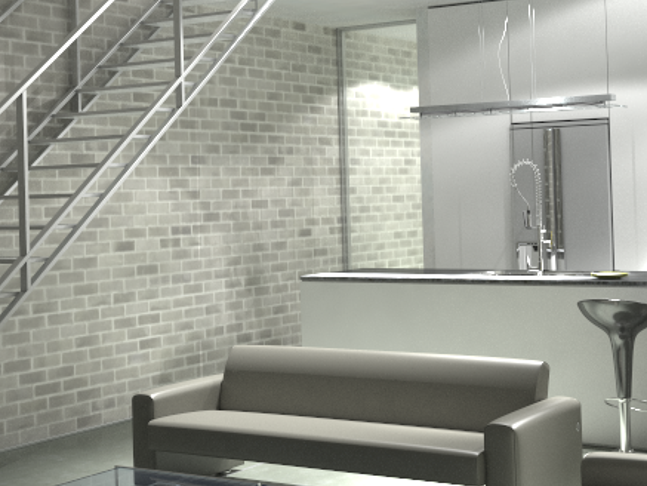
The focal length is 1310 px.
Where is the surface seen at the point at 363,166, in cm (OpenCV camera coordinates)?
(35, -67, 1158)

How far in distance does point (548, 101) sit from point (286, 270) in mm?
3055

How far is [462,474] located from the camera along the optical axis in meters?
5.80

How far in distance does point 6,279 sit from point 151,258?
2603 mm

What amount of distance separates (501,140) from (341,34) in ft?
6.95

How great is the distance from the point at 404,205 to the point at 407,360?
4748 mm

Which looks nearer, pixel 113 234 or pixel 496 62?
pixel 113 234

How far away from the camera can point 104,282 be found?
29.2 feet

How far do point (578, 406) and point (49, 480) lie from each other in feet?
9.43

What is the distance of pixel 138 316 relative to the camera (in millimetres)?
9206

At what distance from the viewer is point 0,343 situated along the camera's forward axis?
802 cm

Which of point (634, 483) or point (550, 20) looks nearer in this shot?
point (634, 483)

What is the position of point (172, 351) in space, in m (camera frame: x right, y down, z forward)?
(-1.10, 0.79, 9.55)

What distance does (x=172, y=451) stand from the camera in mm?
6591

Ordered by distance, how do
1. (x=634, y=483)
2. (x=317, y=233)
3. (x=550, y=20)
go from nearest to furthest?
1. (x=634, y=483)
2. (x=550, y=20)
3. (x=317, y=233)

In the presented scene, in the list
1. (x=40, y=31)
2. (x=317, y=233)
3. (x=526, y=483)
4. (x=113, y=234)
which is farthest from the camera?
(x=317, y=233)

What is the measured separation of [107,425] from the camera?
888 centimetres

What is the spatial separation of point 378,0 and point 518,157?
63.2 inches

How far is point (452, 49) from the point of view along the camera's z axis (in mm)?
10396

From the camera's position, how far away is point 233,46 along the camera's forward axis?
28.2ft

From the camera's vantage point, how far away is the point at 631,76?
31.8 feet

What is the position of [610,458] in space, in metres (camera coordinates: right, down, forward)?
(1.05, 0.79, 5.03)

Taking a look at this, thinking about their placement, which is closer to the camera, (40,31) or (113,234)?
(40,31)
